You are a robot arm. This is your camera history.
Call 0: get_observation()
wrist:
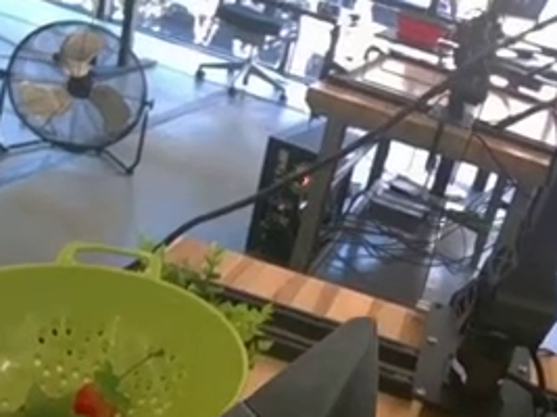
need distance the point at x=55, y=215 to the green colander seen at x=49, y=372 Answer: 2.59 metres
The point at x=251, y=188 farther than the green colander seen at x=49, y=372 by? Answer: 3.12 metres
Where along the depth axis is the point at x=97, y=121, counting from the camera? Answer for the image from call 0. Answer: 3.38 metres
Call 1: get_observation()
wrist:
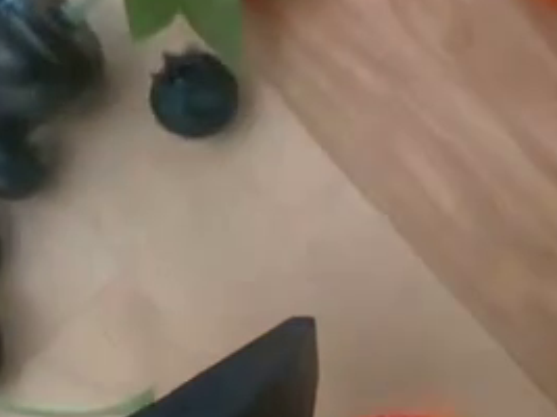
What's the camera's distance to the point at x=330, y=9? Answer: 0.12 metres
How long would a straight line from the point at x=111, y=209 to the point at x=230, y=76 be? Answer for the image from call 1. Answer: 0.04 metres
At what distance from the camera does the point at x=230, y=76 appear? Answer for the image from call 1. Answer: 0.12 metres
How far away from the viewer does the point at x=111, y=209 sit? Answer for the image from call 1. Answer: 0.14 metres
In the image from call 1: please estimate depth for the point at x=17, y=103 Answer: 0.13 metres
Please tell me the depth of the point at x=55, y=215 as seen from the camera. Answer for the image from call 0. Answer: 2.85 metres
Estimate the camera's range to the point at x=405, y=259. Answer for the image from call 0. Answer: 2.77 metres
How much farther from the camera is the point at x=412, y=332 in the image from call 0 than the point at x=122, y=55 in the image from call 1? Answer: 0.65 metres
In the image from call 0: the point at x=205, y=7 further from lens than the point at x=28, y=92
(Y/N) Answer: Y
